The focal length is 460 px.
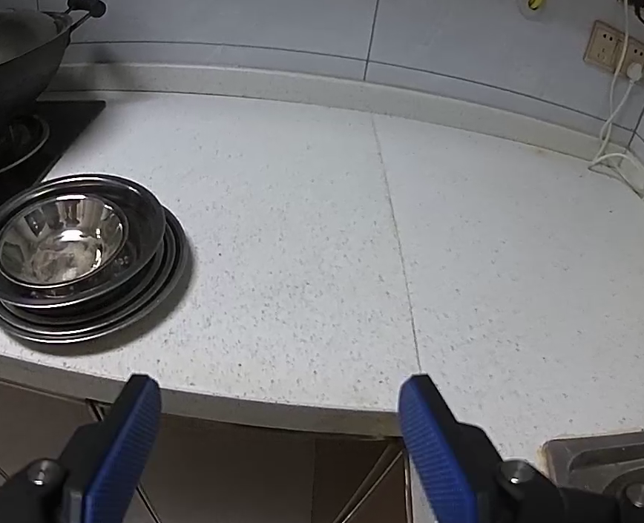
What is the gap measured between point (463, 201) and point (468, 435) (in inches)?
21.53

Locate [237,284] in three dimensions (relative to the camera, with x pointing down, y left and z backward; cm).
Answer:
(2.2, 7.9, -42.6)

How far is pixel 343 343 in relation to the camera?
394 mm

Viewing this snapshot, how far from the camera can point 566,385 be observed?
0.391 meters

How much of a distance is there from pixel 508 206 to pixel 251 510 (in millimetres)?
583

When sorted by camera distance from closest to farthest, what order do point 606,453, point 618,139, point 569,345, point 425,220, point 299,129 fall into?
point 606,453
point 569,345
point 425,220
point 299,129
point 618,139

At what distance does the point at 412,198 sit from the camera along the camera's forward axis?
0.582 meters

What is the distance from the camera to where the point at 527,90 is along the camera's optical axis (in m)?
0.747

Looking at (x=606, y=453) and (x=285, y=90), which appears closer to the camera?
(x=606, y=453)

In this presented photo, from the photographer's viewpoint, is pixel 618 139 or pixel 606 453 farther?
pixel 618 139

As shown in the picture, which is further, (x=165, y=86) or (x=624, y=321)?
(x=165, y=86)

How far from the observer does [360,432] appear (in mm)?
372

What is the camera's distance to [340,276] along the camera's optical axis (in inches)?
17.91

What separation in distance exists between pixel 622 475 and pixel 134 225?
51.9 centimetres

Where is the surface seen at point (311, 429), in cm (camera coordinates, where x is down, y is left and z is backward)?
(14.2, 0.7, -36.8)

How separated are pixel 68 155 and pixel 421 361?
1.720ft

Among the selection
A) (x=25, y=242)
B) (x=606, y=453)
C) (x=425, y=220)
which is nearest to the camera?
(x=606, y=453)

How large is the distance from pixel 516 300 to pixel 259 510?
469 millimetres

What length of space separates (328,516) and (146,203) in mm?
514

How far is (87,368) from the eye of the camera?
0.330m

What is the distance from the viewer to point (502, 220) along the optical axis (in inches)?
22.85

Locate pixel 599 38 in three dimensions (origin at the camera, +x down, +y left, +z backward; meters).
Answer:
(-0.409, -0.525, -0.657)

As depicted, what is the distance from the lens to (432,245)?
516 mm
